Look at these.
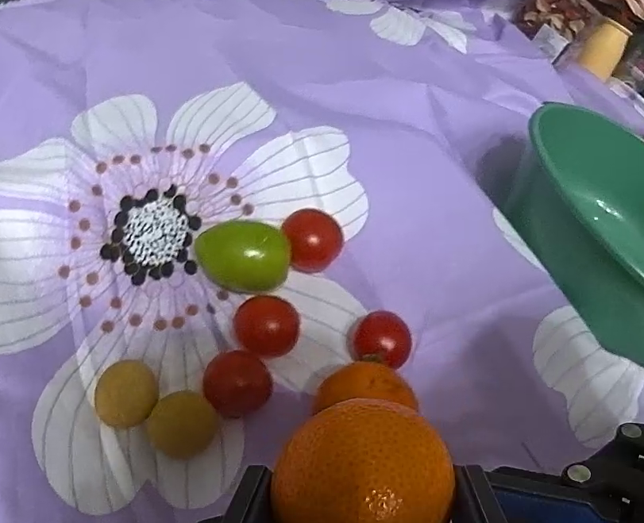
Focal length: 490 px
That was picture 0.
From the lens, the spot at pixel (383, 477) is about 9 cm away.
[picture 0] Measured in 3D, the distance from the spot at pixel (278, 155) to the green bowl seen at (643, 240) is 31 cm.
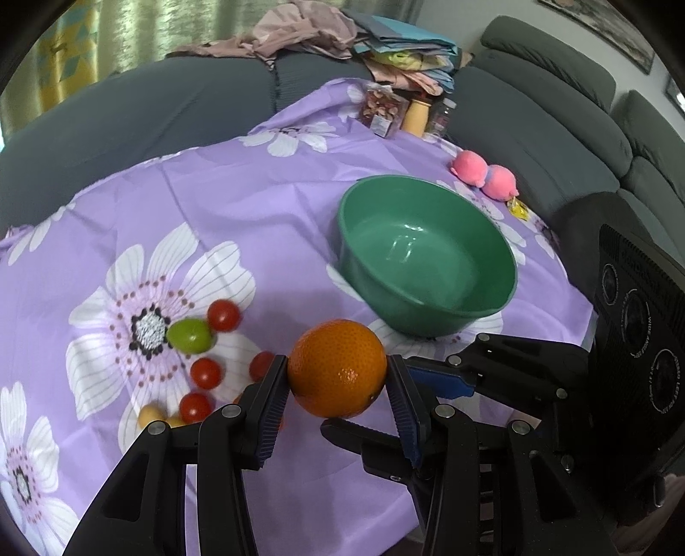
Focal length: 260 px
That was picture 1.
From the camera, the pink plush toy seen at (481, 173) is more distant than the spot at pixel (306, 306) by 26 cm.
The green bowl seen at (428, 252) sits 34 cm from the camera.
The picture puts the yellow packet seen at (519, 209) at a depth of 56 cm.
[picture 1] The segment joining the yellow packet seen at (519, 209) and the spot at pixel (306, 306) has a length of 64 cm.
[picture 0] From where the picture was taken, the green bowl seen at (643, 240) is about 35 cm away.
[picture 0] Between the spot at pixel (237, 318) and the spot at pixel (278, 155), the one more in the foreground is the spot at pixel (237, 318).
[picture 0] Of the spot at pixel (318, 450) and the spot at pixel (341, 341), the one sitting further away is the spot at pixel (341, 341).
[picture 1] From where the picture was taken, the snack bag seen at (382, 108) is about 52 cm away.
